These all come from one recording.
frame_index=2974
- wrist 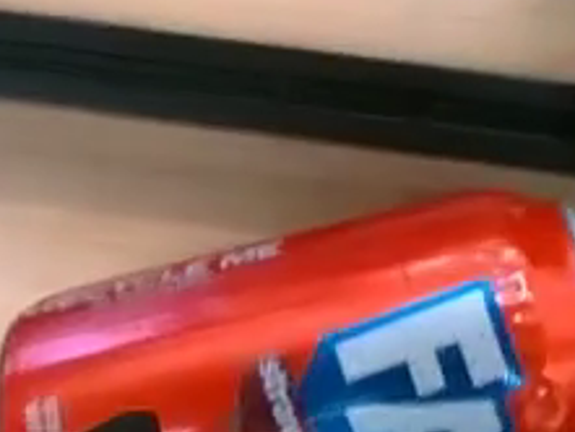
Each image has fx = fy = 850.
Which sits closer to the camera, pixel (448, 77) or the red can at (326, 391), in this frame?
the red can at (326, 391)

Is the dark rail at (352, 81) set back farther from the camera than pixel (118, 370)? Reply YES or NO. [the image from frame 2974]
YES

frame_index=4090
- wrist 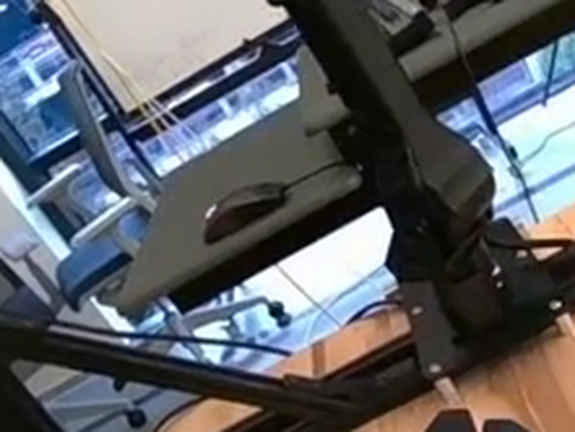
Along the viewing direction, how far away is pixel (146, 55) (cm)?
315.0 cm

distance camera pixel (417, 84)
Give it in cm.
100.4 cm

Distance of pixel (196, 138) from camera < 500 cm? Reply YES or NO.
YES

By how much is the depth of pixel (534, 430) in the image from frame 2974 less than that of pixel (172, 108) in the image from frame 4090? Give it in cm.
306.9 cm

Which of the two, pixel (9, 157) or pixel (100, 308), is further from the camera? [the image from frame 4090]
pixel (9, 157)

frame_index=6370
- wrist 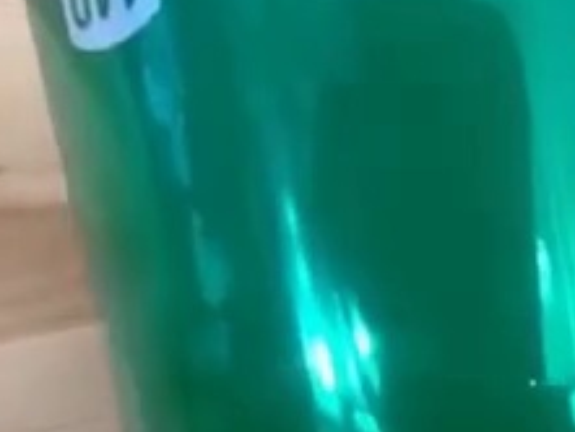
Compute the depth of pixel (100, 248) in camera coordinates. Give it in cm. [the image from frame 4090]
299.6 cm

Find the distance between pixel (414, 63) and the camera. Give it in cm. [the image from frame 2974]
20.1 cm

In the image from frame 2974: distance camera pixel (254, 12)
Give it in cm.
21.3 cm

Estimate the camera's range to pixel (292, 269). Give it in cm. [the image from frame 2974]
15.4 cm

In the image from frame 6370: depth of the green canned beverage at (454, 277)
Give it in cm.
6.0 cm

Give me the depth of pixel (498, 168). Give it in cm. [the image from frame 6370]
6.0 cm

